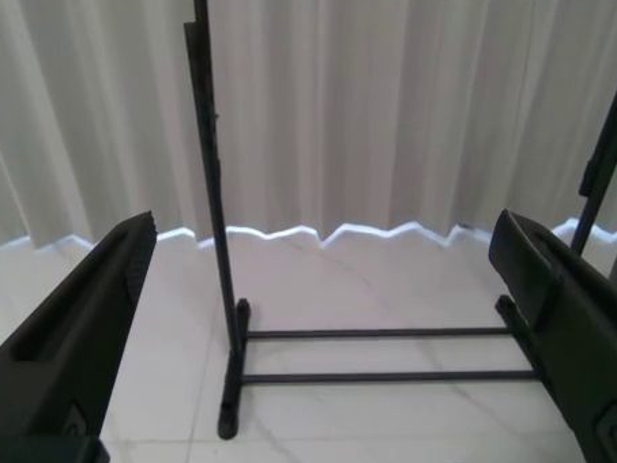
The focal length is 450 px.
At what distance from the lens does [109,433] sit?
0.88 metres

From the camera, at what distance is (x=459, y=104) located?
52.83 inches

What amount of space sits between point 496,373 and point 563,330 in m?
0.97

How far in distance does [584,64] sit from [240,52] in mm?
991

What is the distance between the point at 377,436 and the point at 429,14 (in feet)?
3.59

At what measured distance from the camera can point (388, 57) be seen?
4.237 feet

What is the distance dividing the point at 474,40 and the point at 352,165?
499 millimetres

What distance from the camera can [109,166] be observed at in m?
1.42

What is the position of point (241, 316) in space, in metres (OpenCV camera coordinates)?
(-0.177, 0.227, 1.164)

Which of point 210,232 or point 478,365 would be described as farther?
point 210,232

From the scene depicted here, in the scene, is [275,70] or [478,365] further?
[275,70]

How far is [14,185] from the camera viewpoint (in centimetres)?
135.4

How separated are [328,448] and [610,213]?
1.33 meters

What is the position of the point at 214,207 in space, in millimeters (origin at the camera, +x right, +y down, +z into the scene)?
(-176, -44, 826)

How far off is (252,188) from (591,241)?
116.3cm

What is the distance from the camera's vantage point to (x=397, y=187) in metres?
1.49

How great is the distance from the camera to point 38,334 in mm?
144

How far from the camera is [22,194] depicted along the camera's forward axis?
54.36 inches

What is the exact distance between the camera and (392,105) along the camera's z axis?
53.28 inches

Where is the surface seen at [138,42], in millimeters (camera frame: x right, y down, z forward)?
(-482, -535, 1234)

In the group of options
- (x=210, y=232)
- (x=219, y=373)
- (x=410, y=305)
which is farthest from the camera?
(x=210, y=232)

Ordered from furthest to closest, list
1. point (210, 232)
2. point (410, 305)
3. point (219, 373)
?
point (210, 232) → point (410, 305) → point (219, 373)

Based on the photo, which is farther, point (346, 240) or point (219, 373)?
point (346, 240)
